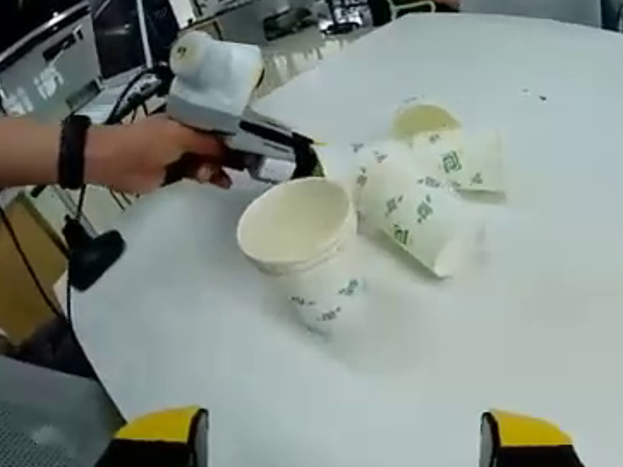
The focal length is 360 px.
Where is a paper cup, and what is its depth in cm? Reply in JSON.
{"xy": [296, 232], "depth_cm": 23.9}
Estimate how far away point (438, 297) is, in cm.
26.2
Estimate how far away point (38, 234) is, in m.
1.262
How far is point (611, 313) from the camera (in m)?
0.207
